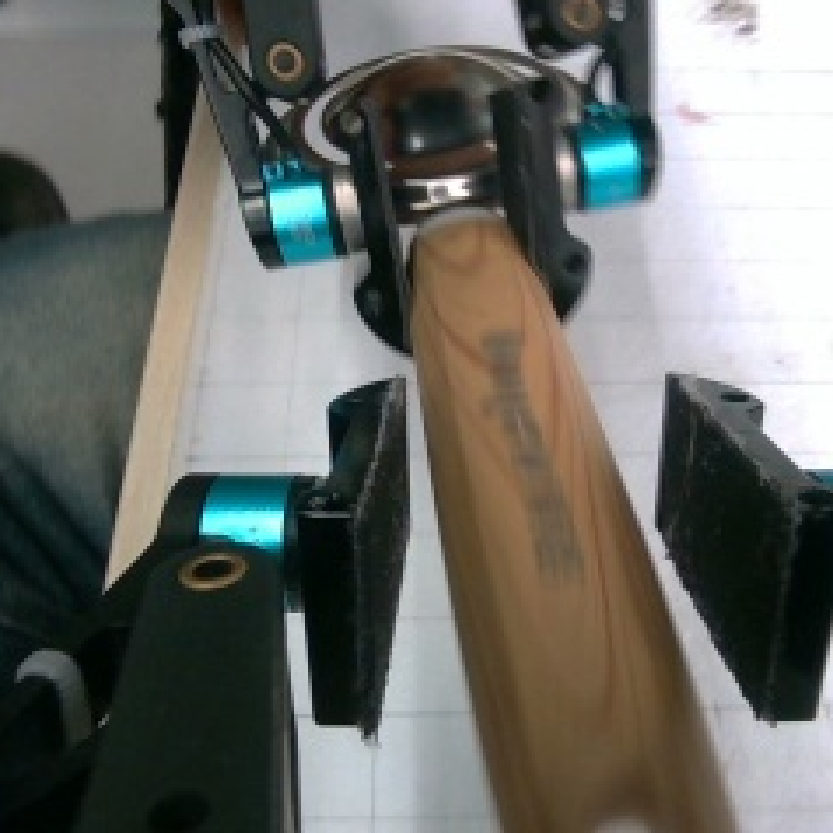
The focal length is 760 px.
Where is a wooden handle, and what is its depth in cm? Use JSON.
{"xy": [596, 740], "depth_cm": 6.5}
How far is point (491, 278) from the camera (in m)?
0.10
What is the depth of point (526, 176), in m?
0.10
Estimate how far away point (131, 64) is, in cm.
120.0
